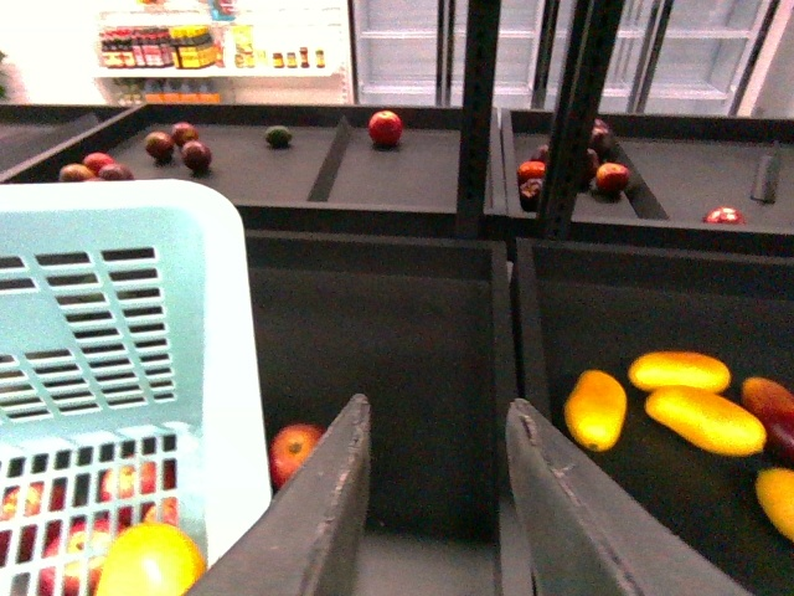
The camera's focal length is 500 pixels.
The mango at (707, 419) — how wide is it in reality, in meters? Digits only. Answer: 0.064
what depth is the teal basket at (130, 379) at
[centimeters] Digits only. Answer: 32.6
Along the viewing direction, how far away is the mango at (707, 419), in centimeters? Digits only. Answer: 56.4
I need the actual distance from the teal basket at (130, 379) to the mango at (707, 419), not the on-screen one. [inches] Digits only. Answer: 23.3
